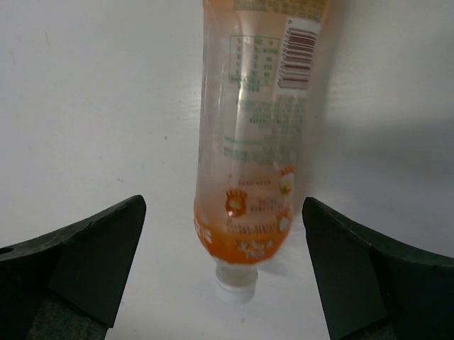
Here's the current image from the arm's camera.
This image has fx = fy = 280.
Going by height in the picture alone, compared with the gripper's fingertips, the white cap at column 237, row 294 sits lower.
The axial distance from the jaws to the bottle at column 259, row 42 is 39 mm.
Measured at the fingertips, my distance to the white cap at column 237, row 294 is 79 mm.
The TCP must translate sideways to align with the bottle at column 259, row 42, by 17 mm right.
